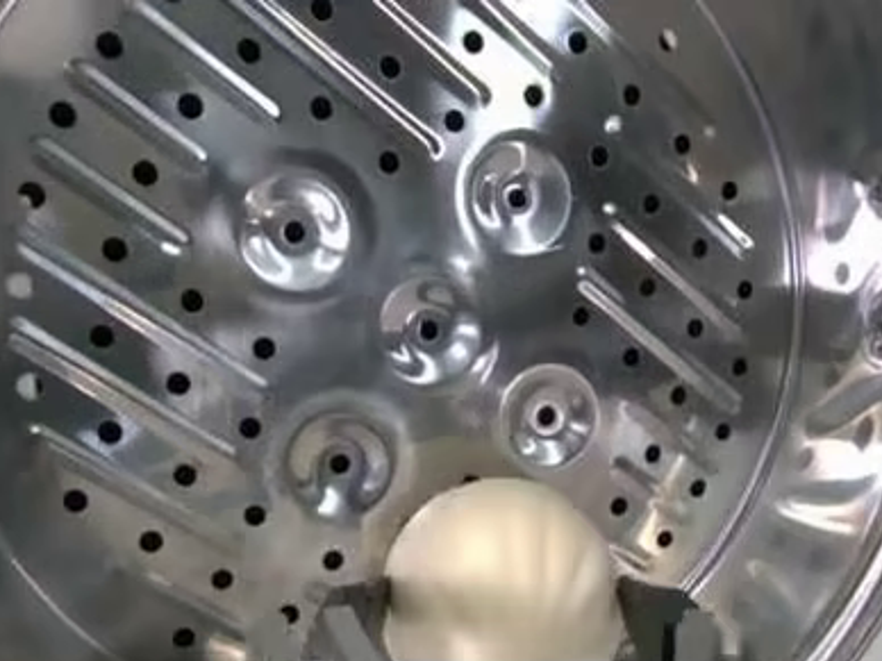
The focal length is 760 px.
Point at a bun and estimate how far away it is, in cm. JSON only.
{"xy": [503, 582], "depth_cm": 23.2}
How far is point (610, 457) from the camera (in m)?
0.272
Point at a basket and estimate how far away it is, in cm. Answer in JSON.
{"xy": [10, 341], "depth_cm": 20.5}
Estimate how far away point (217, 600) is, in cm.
23.9
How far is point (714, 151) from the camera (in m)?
0.261
